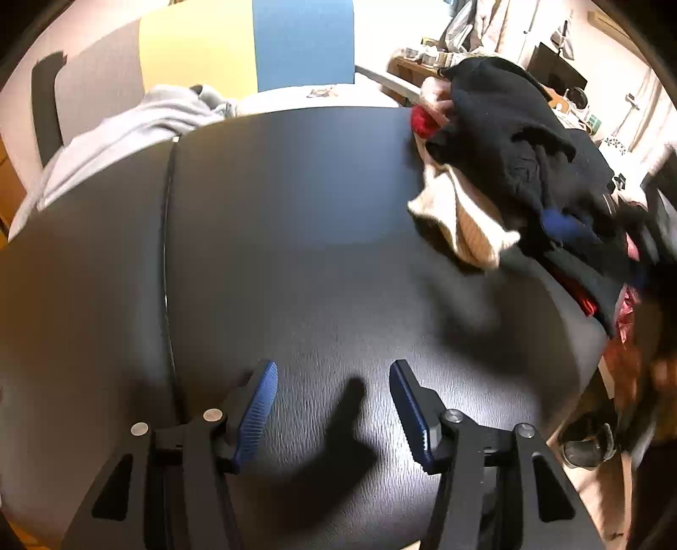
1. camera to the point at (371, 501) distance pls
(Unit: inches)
The depth is 4.2 inches.
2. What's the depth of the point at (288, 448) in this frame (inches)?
Its depth is about 4.7 inches.
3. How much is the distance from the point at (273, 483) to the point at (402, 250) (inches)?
My estimate is 6.6 inches.
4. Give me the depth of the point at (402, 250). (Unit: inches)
6.9 inches or so.
